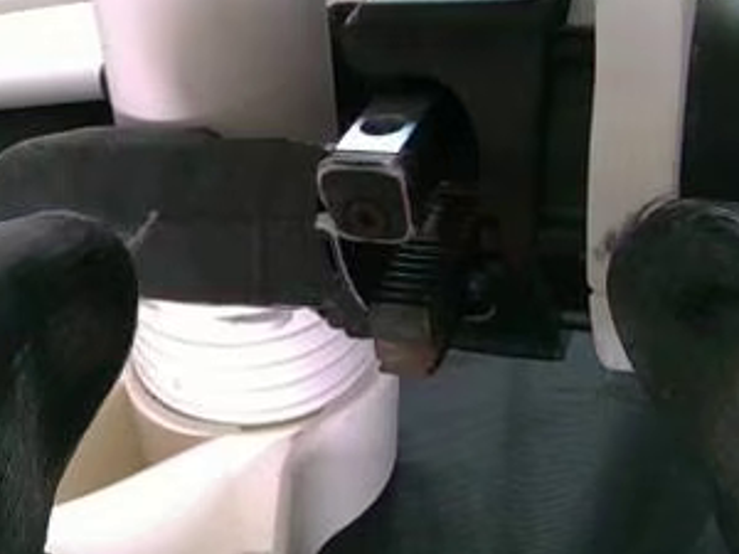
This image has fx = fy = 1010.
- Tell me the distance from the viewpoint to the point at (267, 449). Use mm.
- Estimated at 196 mm.
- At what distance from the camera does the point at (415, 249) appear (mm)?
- About 133 mm from the camera.
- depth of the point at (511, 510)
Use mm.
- 221 mm or so.
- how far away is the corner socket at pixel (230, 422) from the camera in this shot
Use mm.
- About 196 mm from the camera.
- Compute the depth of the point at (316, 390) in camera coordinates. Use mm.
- About 194 mm.
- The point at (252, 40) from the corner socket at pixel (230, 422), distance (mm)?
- About 81 mm, straight-line.
